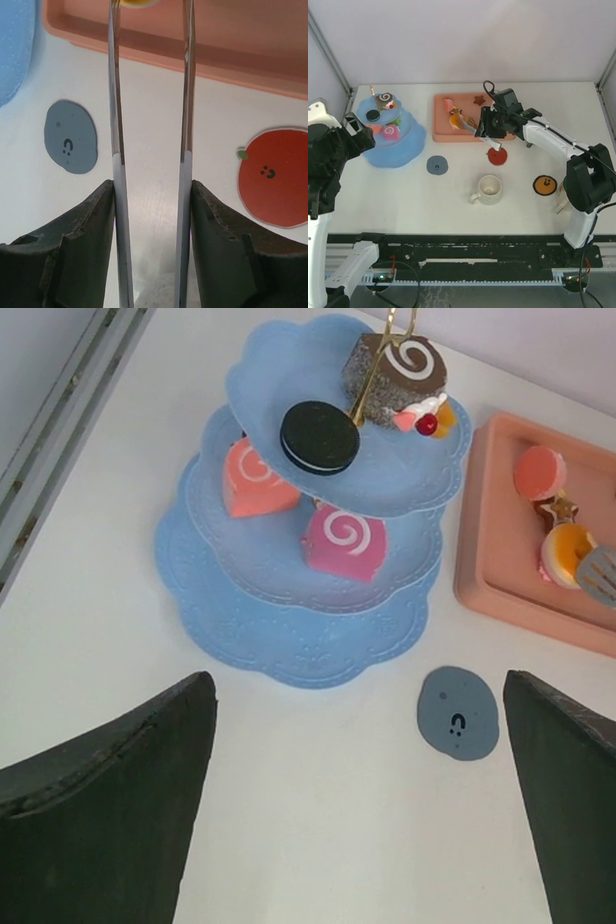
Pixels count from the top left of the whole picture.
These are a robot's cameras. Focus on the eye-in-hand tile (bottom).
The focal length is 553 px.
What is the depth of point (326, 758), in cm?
47.6
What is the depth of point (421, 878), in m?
0.47
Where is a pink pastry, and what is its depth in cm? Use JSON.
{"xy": [538, 471], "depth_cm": 58.4}
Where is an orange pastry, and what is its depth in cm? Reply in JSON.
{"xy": [561, 549], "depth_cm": 55.5}
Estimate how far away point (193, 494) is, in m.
0.40
